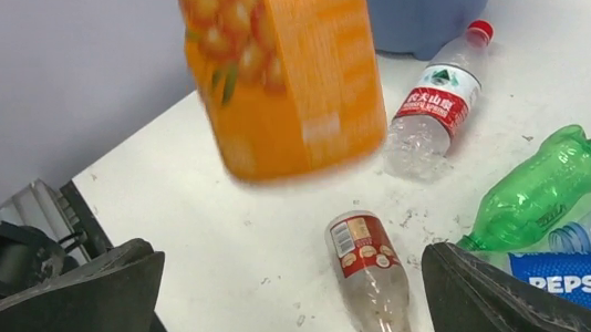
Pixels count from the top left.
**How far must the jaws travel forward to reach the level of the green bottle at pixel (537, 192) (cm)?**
18.3 cm.

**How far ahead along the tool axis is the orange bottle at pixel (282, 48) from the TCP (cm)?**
I'd say 3.6 cm.

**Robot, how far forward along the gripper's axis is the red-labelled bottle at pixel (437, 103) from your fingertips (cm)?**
32.0 cm in the pointing direction.

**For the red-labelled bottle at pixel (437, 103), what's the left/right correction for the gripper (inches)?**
It's 6.0 in right.

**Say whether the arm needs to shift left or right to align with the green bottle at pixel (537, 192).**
It's right for the green bottle at pixel (537, 192).

